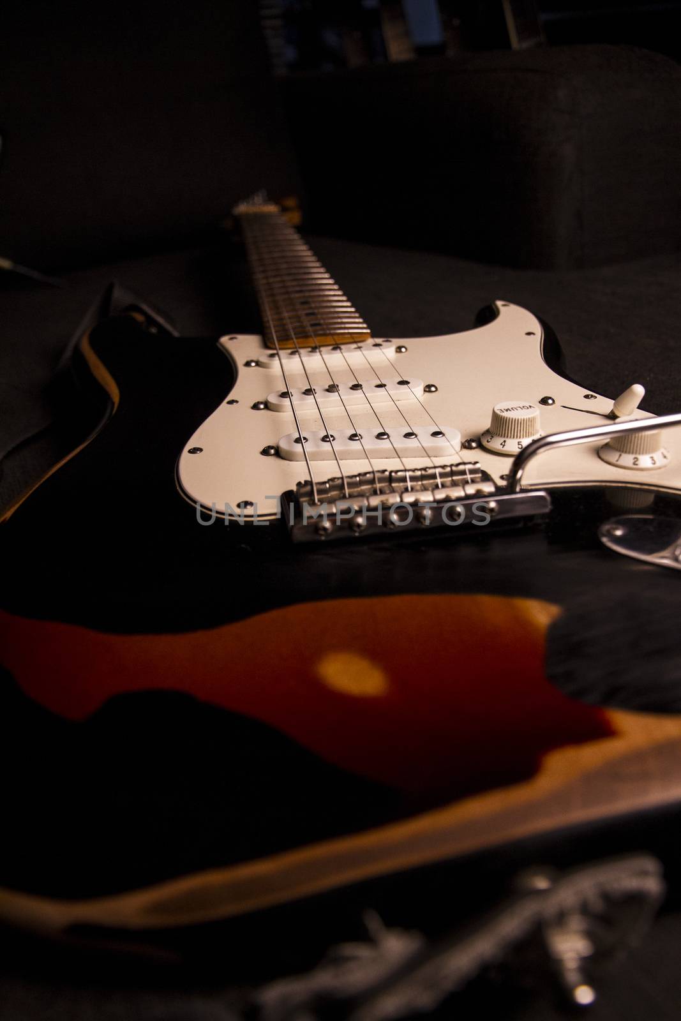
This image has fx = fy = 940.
What depth does the camera see the guitar neck at?
Roughly 60.8 centimeters
Find the depth of the spot at (462,603).
Roughly 30.0 centimeters
How far does the camera sit from the spot at (415,835)?
Roughly 23.9 centimeters
Camera distance of the guitar bridge?
Roughly 34.6 centimeters
Could you check which is nearer to the camera, the white tone knob near (636,450) or the spot at (119,131)?
The white tone knob near (636,450)
how about the single-coil pickup near (371,443), is it farther than 20 centimeters from the camera
(yes/no)
Yes
